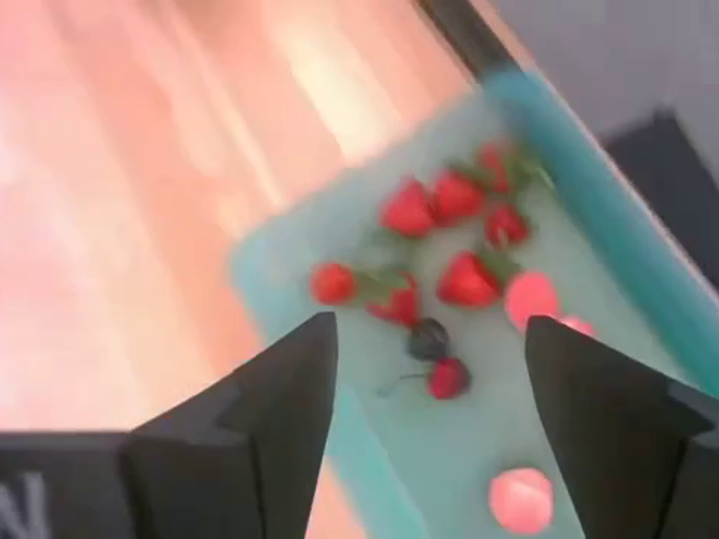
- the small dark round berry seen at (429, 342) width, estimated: 0.023 meters.
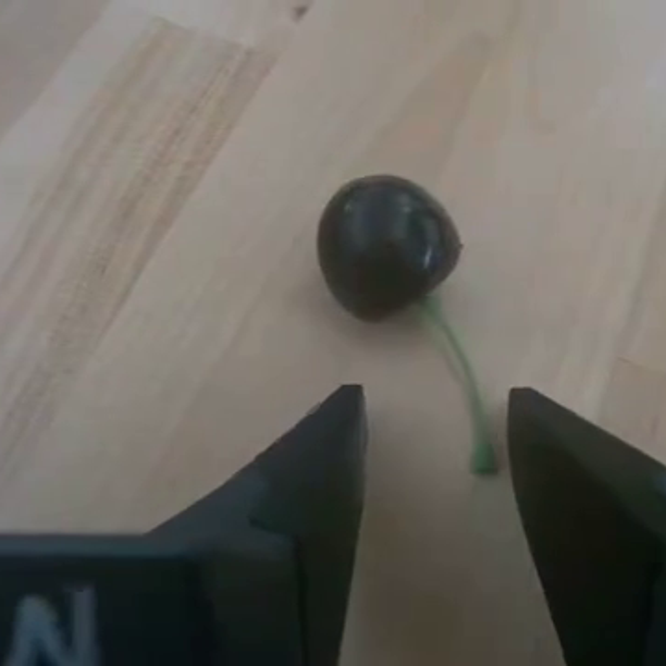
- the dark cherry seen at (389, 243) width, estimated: 0.024 meters.
